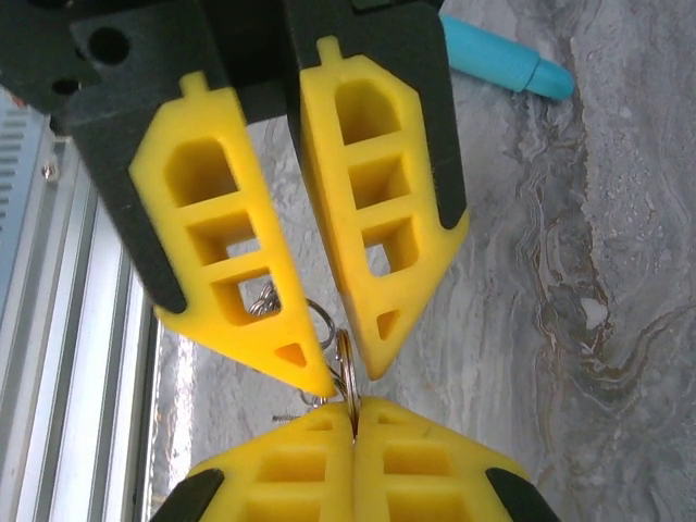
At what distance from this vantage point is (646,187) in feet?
1.06

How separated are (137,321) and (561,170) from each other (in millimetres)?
326

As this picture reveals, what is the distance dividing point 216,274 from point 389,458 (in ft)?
0.14

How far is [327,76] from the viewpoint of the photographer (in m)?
0.07

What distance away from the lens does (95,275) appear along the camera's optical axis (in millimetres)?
285

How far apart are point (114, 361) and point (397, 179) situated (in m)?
0.26

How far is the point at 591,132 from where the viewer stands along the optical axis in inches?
13.38

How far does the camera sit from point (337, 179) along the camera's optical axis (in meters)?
0.07

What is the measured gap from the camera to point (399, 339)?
87 millimetres

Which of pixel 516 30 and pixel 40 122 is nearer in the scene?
pixel 40 122

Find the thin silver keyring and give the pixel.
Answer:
(346, 368)

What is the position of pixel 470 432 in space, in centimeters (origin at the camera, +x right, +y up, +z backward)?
(7.4, -10.5, -26.0)

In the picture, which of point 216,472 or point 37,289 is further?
point 37,289

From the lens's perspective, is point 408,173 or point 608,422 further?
point 608,422

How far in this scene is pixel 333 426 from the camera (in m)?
0.08

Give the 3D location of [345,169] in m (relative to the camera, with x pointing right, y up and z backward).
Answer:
(-0.001, 0.016, -0.075)

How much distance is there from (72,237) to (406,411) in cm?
29.6

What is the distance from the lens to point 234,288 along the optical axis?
0.09m
